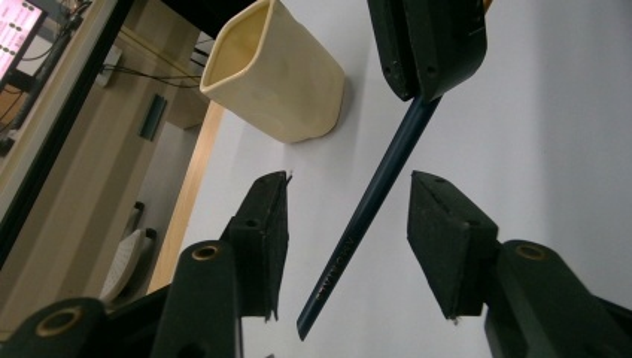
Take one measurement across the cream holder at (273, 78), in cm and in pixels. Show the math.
Physical span ~ 13.7 cm
Edge pixels: (223, 29), (326, 132)
Span in the image = sqrt((326 - 223)**2 + (132 - 29)**2) = 146 px
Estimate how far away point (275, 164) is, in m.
0.356
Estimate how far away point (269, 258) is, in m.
0.078
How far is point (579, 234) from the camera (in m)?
0.170
